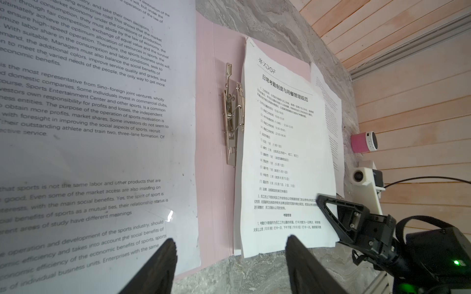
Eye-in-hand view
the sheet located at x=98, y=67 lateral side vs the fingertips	left
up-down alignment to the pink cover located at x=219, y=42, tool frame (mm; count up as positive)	114
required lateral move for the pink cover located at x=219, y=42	left
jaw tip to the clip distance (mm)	181
